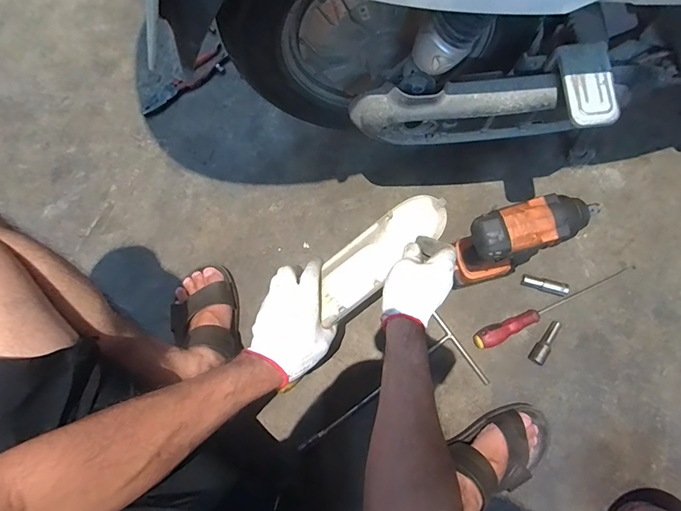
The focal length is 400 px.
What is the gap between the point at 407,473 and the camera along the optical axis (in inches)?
13.22

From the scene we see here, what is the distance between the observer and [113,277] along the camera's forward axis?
28.85 inches

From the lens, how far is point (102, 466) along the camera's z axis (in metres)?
0.316

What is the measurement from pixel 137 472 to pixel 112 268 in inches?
19.21

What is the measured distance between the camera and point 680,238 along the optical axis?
2.175 ft

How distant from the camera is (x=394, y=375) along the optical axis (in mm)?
407

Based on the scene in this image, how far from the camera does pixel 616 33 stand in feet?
1.534

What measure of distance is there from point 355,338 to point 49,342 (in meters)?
0.416

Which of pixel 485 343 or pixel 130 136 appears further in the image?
pixel 130 136

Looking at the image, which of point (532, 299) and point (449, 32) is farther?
point (532, 299)

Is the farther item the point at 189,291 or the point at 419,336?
the point at 189,291

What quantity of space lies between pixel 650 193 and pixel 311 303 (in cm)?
65.1

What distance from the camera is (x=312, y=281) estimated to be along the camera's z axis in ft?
1.697

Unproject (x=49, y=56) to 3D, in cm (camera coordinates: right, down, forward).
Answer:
(-56.5, -39.1, 84.5)

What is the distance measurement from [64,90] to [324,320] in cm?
72.0

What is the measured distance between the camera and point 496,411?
0.622m

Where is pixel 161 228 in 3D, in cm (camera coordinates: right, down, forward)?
(-31.9, -4.8, 75.5)

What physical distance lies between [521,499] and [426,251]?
1.441 feet

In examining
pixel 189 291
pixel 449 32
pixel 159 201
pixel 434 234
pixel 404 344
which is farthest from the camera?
pixel 159 201

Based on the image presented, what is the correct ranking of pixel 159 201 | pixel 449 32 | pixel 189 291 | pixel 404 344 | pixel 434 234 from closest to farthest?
1. pixel 449 32
2. pixel 404 344
3. pixel 434 234
4. pixel 189 291
5. pixel 159 201

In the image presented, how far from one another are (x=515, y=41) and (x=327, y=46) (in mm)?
244

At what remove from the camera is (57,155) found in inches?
31.52

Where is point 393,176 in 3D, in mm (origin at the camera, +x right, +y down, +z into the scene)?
(101, -145, 723)
